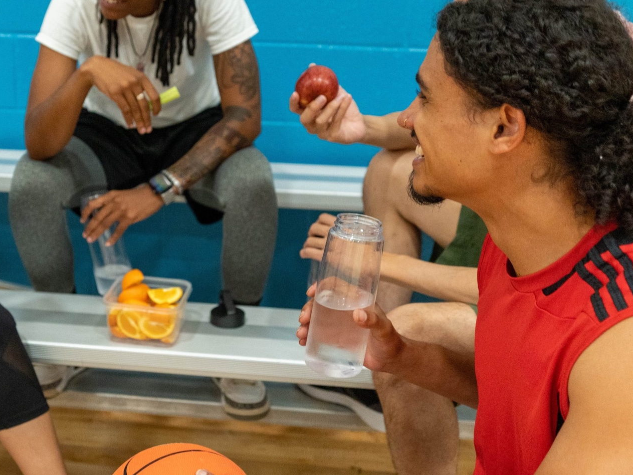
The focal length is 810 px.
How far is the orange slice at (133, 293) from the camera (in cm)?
175.9
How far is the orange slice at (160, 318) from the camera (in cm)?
172.3
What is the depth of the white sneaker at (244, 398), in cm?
199.7
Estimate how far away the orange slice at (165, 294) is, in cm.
174.9
